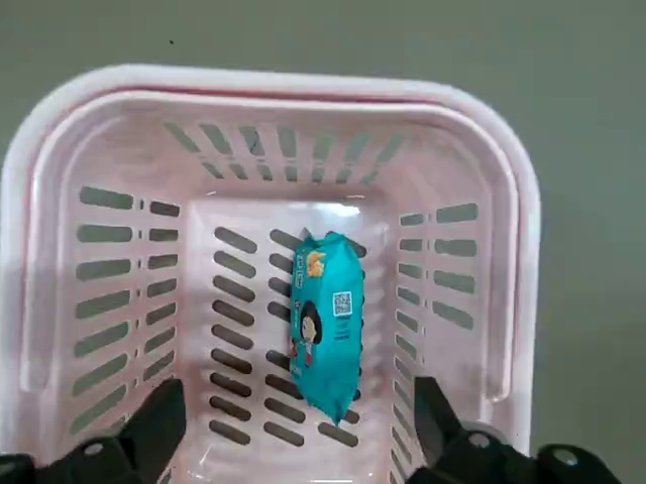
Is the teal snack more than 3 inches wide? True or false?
false
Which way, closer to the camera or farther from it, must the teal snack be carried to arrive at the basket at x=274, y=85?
closer
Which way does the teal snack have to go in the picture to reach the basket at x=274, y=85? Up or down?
up
